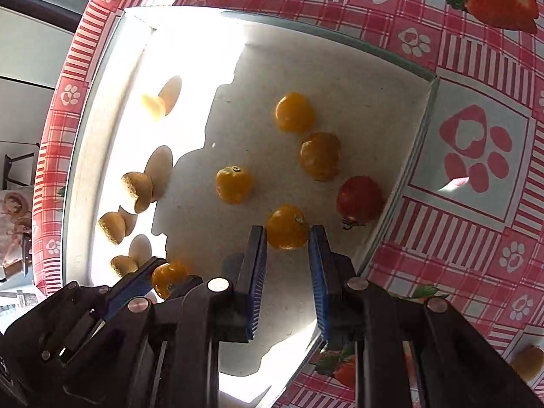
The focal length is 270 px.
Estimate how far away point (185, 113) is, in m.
0.160
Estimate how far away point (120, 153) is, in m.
0.180
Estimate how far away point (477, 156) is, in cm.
11.2
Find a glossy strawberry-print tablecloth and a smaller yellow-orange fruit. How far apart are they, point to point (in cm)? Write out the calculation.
Glossy strawberry-print tablecloth: pixel (487, 54), depth ≈ 10.9 cm
Smaller yellow-orange fruit: pixel (287, 228), depth ≈ 12.1 cm
Difference across the image ≈ 14.6 cm
Depth difference = 12.1 - 10.9 = 1.2 cm
Distance = √(difference across the image² + depth difference²) = √(14.6² + 1.2²) = 14.6 cm
